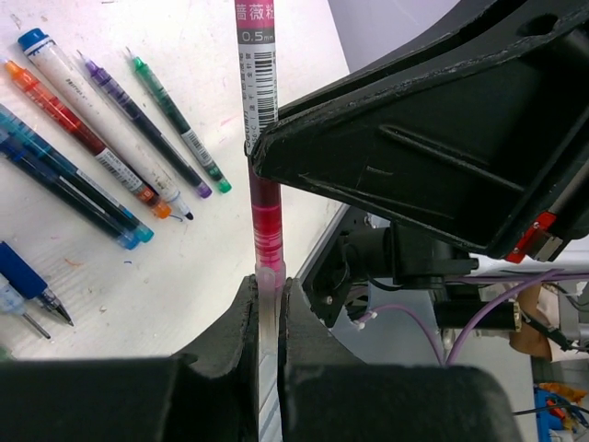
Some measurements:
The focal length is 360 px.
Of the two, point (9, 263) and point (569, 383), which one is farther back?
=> Point (569, 383)
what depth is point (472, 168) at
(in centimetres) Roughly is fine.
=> 11 cm
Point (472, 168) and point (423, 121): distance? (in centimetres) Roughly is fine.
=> 2 cm
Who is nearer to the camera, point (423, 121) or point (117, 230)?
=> Point (423, 121)
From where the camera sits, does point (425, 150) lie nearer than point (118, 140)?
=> Yes
